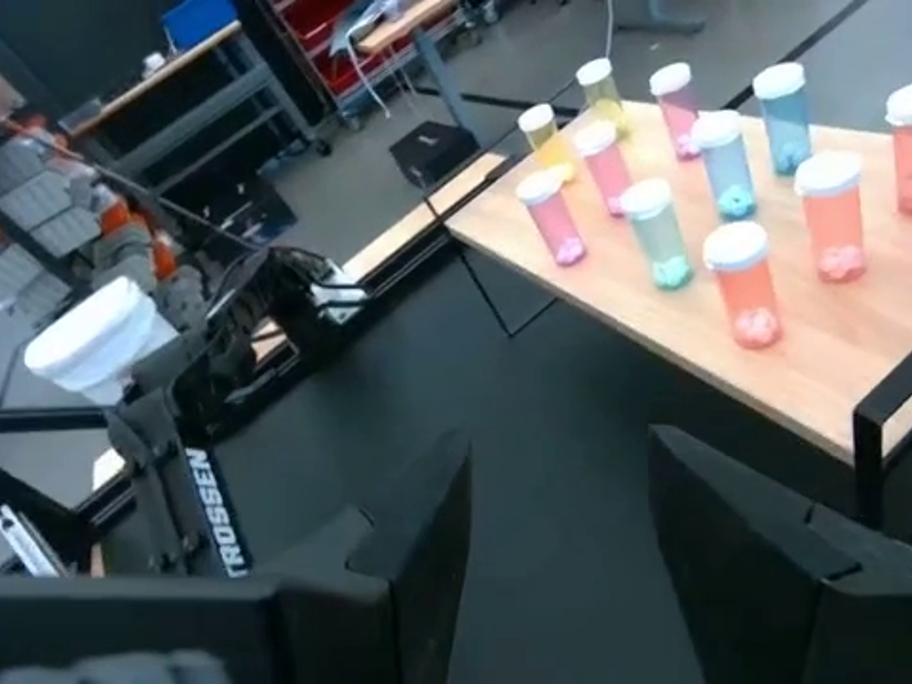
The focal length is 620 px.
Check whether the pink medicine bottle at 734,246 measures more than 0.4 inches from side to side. Yep.
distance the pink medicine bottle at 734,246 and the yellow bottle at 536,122 0.245 meters.
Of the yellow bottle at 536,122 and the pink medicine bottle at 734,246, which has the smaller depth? The pink medicine bottle.
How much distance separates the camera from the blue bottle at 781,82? 0.344 meters.
